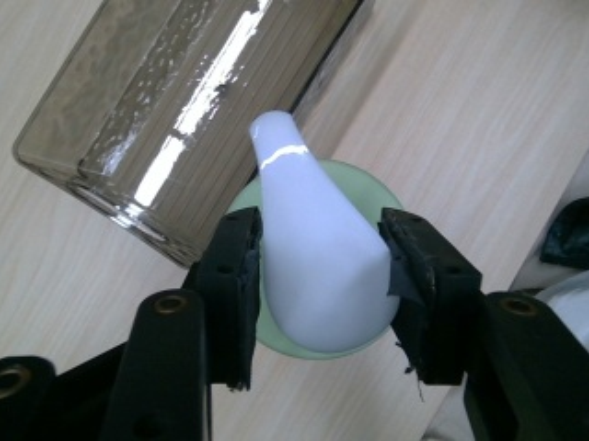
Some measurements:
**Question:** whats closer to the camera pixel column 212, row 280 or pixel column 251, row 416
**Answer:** Pixel column 212, row 280, I think.

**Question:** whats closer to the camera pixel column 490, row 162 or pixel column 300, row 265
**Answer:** Pixel column 300, row 265, I think.

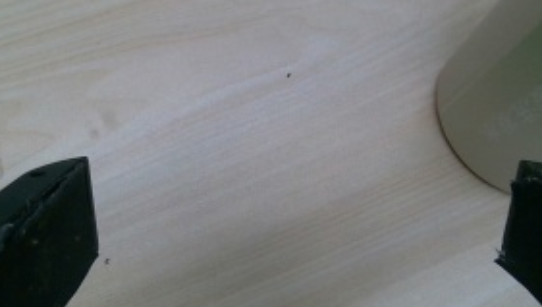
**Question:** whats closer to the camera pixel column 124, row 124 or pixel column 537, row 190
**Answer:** Pixel column 537, row 190, I think.

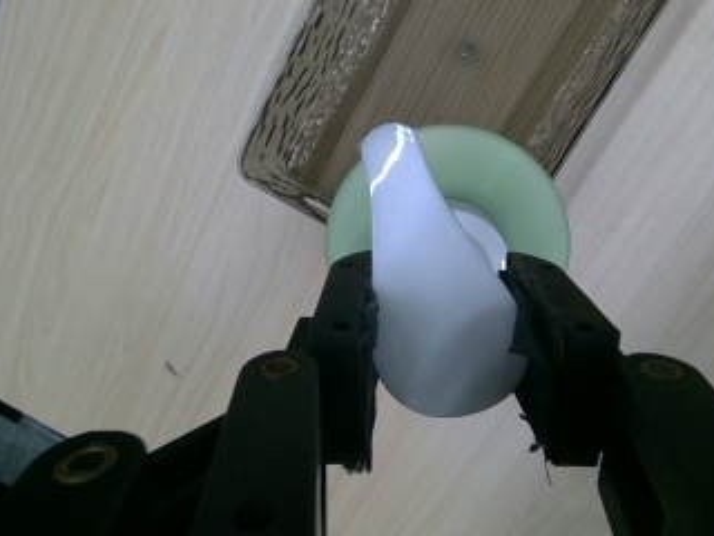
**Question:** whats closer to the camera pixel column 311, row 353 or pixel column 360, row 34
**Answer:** Pixel column 311, row 353, I think.

